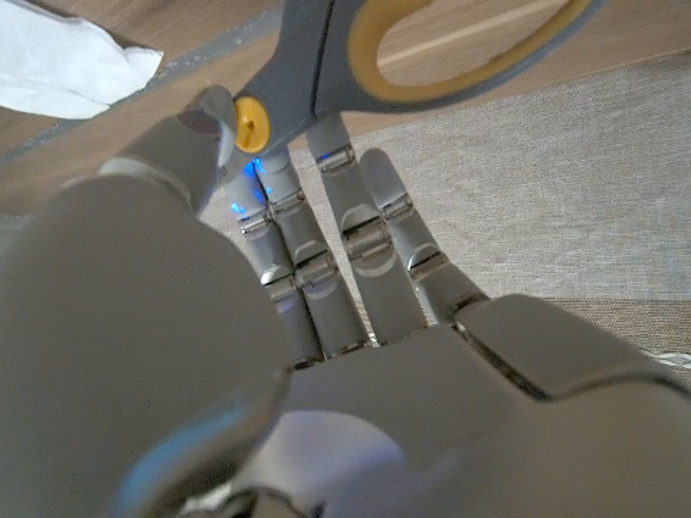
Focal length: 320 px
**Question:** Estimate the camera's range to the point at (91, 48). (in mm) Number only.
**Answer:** 193

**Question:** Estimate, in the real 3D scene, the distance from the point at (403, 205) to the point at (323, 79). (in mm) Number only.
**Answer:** 61

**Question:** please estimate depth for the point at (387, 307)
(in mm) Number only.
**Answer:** 102

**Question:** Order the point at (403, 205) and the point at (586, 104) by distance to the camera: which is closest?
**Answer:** point at (403, 205)

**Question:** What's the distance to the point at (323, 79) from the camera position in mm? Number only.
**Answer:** 90

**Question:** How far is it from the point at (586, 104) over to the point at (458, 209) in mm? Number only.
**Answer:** 154

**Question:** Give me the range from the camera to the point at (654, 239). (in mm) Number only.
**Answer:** 355

